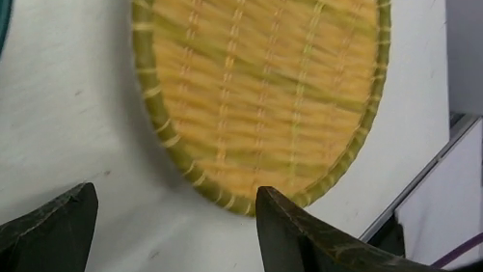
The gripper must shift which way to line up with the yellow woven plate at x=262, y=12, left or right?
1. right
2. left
1
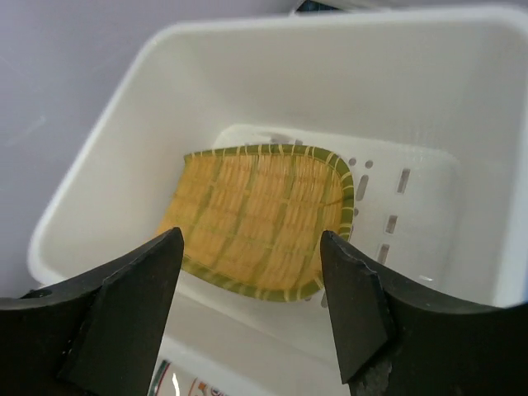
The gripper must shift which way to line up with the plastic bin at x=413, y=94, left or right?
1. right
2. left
1
